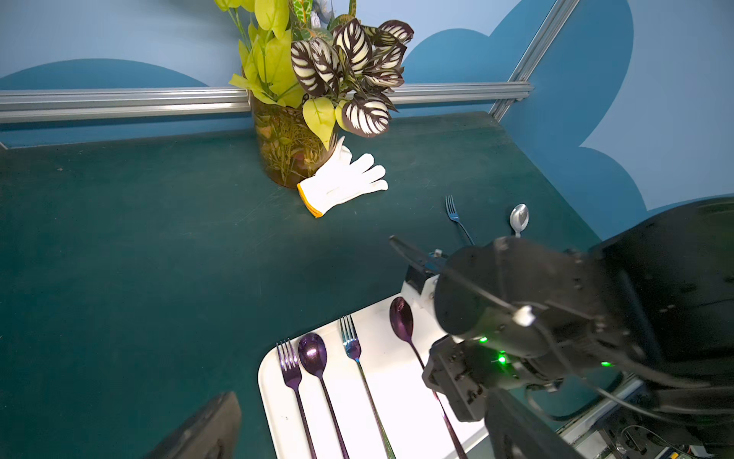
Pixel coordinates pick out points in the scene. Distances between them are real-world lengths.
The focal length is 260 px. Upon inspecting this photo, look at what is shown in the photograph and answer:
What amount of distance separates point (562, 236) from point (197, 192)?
76.1 centimetres

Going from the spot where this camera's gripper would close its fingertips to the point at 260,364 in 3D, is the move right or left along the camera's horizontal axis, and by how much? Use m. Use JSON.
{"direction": "left", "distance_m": 0.137}

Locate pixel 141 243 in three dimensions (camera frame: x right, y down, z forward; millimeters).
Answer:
(-333, -6, 388)

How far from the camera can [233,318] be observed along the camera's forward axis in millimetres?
366

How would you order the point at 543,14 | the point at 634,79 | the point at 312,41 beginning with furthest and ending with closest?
1. the point at 543,14
2. the point at 634,79
3. the point at 312,41

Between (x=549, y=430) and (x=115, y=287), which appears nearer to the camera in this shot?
(x=549, y=430)

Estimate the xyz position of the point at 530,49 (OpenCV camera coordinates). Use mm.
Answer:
(455, -500, 696)

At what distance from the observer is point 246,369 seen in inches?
13.41

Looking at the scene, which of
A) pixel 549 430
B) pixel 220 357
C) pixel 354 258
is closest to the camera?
pixel 549 430

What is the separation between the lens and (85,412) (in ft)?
0.948

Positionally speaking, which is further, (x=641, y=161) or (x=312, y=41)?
(x=641, y=161)

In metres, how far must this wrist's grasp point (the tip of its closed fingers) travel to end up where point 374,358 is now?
0.304

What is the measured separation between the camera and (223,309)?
36.8 cm

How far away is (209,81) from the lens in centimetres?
47.2

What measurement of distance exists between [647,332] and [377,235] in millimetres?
373

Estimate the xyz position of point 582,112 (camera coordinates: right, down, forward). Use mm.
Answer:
(561, -320, 654)

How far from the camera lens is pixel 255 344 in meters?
0.356

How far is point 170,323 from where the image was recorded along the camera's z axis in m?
0.347

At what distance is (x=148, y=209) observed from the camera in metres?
0.415

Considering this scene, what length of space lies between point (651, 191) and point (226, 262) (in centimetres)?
88.3

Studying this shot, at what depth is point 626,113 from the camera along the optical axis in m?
0.583

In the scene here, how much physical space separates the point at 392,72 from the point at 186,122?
1.366ft

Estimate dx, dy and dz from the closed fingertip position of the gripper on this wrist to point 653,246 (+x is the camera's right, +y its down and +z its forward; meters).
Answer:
(0.166, -0.051, 0.051)

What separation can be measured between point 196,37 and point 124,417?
1.683 feet

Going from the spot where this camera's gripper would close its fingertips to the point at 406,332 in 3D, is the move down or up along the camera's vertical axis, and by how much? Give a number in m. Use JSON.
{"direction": "down", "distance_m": 0.054}

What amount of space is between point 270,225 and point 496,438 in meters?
0.425

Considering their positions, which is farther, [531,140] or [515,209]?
[531,140]
